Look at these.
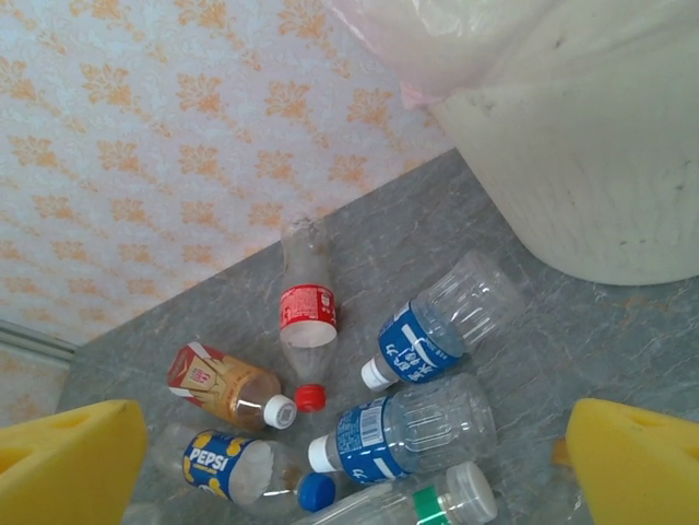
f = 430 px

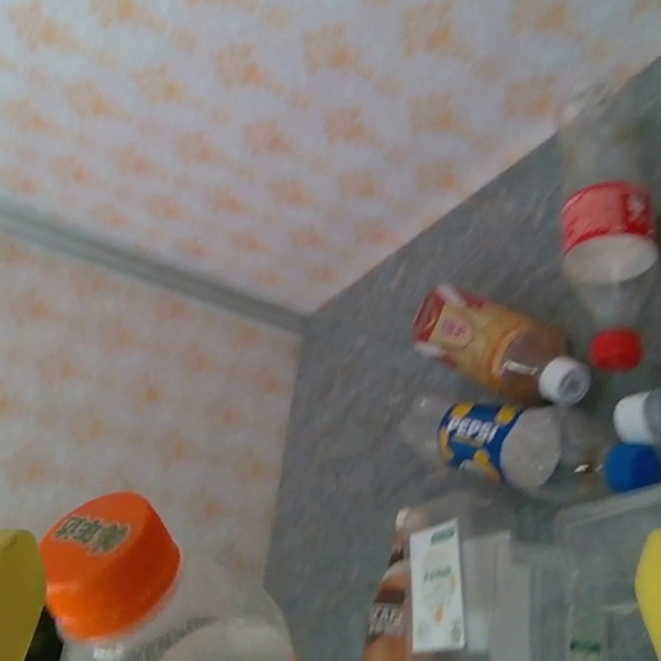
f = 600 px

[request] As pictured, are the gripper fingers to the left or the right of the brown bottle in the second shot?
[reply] left
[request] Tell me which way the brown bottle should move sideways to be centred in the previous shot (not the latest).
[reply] right
